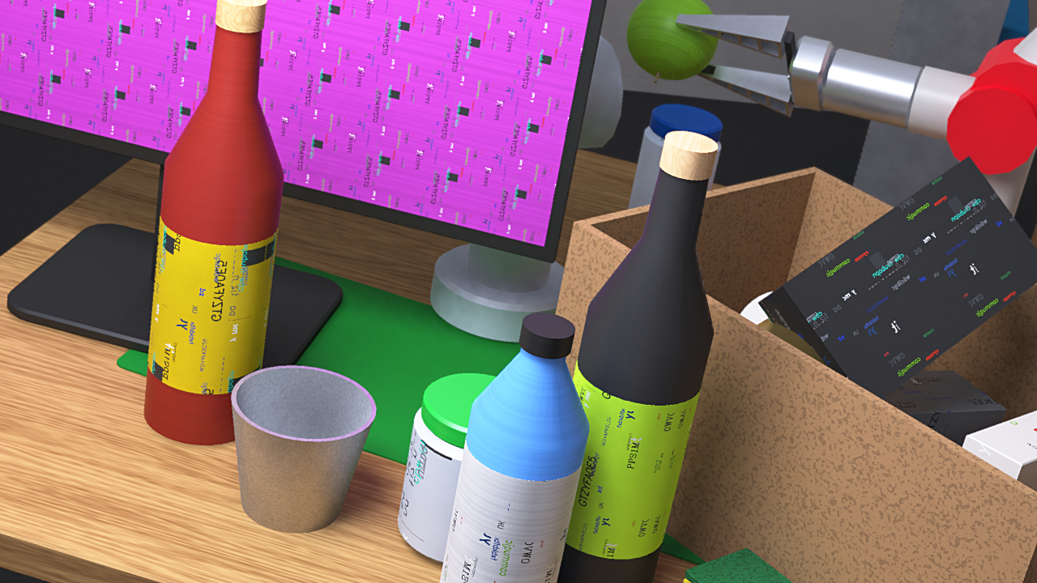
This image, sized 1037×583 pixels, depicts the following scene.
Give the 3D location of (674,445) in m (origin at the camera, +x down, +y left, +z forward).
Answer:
(0.092, -0.093, 1.050)

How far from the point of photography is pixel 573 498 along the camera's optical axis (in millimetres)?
1020

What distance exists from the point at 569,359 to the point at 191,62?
34.5cm

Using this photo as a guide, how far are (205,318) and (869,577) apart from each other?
44.8 cm

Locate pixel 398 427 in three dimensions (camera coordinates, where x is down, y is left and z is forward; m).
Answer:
(0.096, 0.085, 1.243)

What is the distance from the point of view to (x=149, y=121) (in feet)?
4.221

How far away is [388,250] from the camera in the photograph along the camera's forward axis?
1.497 m

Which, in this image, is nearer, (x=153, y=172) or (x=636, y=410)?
(x=636, y=410)

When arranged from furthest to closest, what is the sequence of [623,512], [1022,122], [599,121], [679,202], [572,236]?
[1022,122], [599,121], [572,236], [623,512], [679,202]

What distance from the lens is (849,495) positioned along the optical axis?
3.468ft

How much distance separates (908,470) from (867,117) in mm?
596

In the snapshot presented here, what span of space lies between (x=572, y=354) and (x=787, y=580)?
222 millimetres

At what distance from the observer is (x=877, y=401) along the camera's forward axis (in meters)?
1.032

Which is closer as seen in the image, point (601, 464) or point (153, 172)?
point (601, 464)

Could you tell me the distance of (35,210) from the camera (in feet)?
10.607

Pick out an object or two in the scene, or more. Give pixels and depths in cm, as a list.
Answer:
- monitor (339, 121): 125.3 cm
- cup (296, 466): 107.7 cm

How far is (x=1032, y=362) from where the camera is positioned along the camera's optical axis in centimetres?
123.9

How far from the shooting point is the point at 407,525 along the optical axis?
111.0cm
